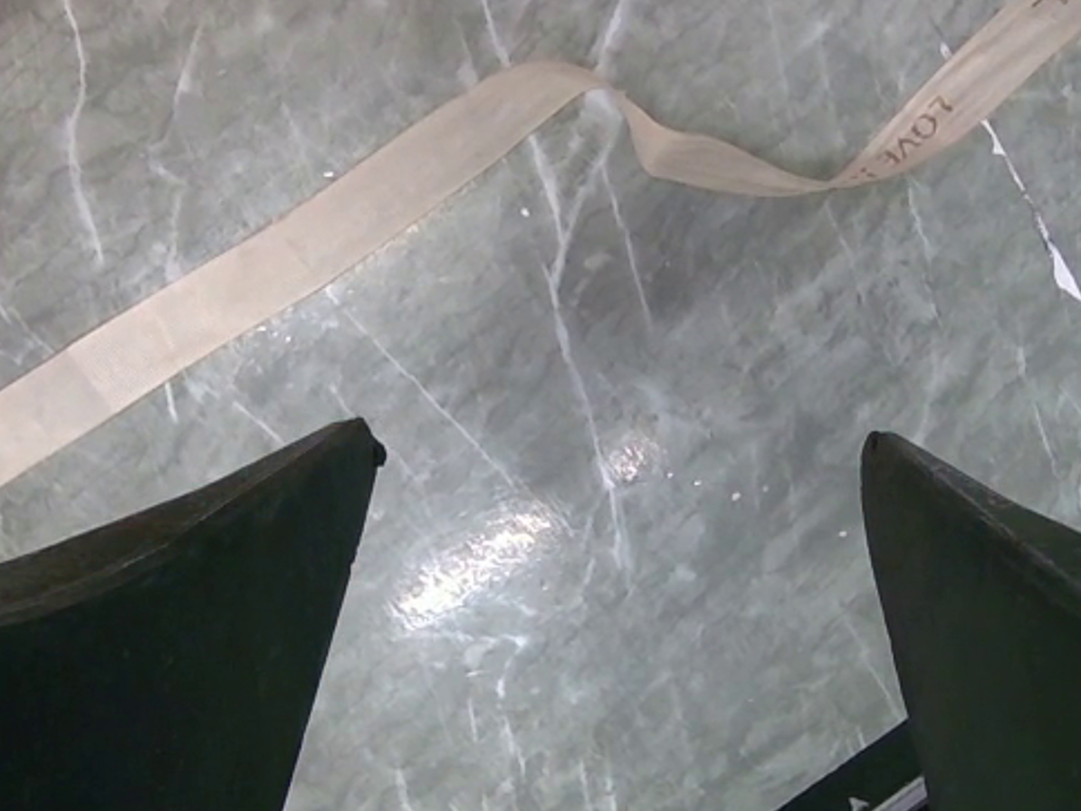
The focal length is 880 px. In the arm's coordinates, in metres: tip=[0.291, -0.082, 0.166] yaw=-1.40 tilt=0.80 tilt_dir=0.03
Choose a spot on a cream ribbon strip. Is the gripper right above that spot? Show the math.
Cream ribbon strip: at (106, 371)
Going straight down, the gripper lands at: (570, 354)
Error right in the image ≈ -0.152 m
Error up in the image ≈ -0.004 m
Image right, in the arm's axes = (cos(yaw), sin(yaw)) = (cos(-1.40), sin(-1.40)) = (0.170, -0.985)
Image up, in the arm's axes = (-sin(yaw), cos(yaw)) = (0.985, 0.170)
Move = error right * image right + error up * image up = -0.152 * (0.170, -0.985) + (-0.004) * (0.985, 0.170) = (-0.030, 0.149) m
New position = tip + move = (0.291, -0.082) + (-0.030, 0.149) = (0.261, 0.067) m
Distance to move = sqrt((-0.030)^2 + 0.149^2) = 0.152 m
Lined up (within 0.02 m)? 0.152 >= 0.02, so no
